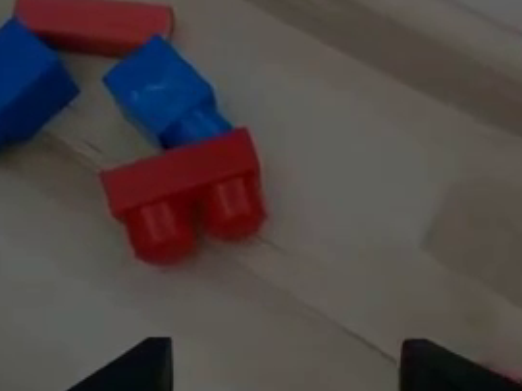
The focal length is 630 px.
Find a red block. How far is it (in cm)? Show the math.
Location: (83, 24)
Opposite edges: (16, 16), (169, 34)
Apparent size = √((169 - 16)² + (34 - 16)²) = 154 px
Actual size ≈ 7.5 cm
Distance from the camera = focal length × actual size / apparent size = 630 × 7.5 / 154 = 30.7 cm
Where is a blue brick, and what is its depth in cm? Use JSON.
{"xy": [20, 89], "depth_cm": 27.1}
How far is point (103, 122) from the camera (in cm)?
29.8
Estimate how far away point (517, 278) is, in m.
0.265
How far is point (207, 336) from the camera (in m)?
0.270
